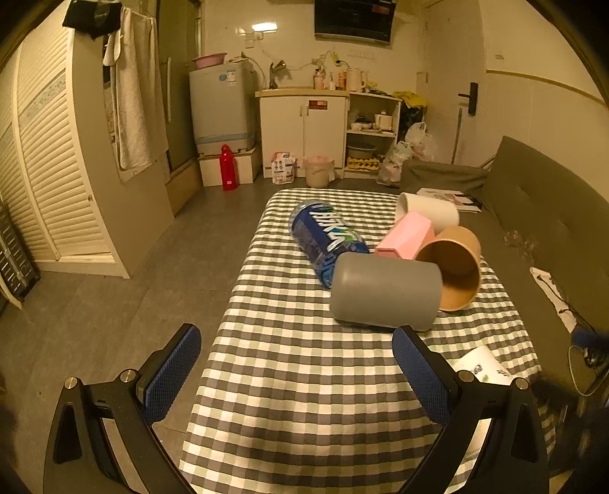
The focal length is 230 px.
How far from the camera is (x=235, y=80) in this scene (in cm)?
135.3

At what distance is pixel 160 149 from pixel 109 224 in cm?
60.3

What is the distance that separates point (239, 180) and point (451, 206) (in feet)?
6.085

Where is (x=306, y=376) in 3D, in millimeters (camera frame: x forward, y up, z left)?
(189, -103, -9)

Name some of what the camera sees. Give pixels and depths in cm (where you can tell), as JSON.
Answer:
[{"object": "white cup", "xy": [428, 213], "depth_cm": 31.5}, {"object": "grey sofa", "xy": [552, 213]}, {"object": "blue-labelled bottle", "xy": [326, 238], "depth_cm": 24.6}, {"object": "pink box", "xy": [405, 236], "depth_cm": 26.7}, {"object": "brown paper cup", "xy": [455, 266], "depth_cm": 27.5}, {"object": "grey cup", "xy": [385, 295], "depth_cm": 19.3}]

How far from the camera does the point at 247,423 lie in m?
0.153

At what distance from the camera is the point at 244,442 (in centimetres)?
13.9

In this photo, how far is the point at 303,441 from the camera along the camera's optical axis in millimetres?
142

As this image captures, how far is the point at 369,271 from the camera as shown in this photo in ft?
0.659

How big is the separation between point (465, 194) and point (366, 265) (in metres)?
1.255

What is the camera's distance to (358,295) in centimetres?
19.9

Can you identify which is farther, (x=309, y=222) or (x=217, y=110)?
(x=217, y=110)

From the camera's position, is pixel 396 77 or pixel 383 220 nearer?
pixel 383 220

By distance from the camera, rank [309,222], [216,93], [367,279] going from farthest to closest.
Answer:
1. [216,93]
2. [309,222]
3. [367,279]

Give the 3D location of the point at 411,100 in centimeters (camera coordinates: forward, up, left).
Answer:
(155.6, 144.6, -103.9)

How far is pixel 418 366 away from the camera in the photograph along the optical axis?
0.261 feet

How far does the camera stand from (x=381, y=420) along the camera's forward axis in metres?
0.152

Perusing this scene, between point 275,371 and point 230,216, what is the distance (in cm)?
141.0
